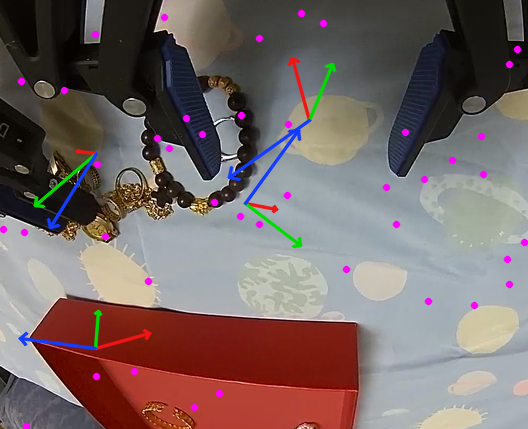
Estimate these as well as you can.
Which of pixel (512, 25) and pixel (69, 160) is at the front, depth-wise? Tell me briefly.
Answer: It looks like pixel (512, 25) is nearer.
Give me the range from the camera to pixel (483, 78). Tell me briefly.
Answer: Roughly 6.1 centimetres.
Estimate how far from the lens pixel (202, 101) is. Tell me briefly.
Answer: The camera is 10.2 centimetres from pixel (202, 101).
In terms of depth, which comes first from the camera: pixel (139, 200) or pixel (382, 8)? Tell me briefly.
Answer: The closer one is pixel (382, 8).
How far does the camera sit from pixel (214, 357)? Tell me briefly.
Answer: 17.5 centimetres or so.
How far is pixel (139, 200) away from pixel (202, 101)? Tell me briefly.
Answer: That's roughly 9.6 centimetres.
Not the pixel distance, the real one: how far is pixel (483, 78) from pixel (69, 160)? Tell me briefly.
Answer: ~20.6 centimetres
